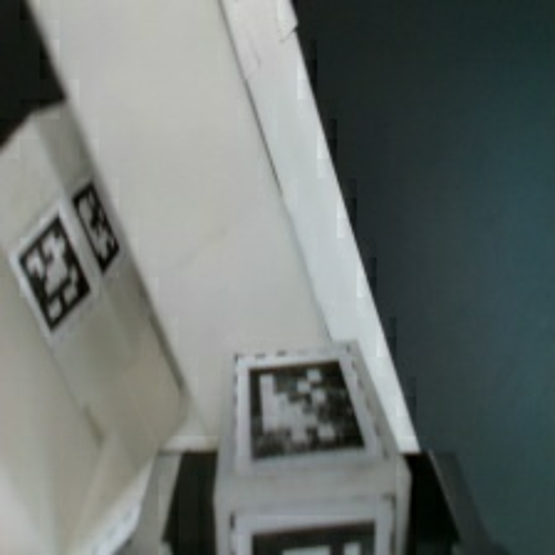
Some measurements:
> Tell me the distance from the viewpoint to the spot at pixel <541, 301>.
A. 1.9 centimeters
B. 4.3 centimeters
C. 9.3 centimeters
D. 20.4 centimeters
D
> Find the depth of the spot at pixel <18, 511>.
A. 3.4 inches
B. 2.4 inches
A
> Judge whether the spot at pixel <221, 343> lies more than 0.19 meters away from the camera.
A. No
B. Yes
A
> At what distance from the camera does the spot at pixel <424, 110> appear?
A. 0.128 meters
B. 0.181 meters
B
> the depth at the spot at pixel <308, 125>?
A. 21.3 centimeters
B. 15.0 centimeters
B
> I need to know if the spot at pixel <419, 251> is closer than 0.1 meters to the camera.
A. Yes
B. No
B
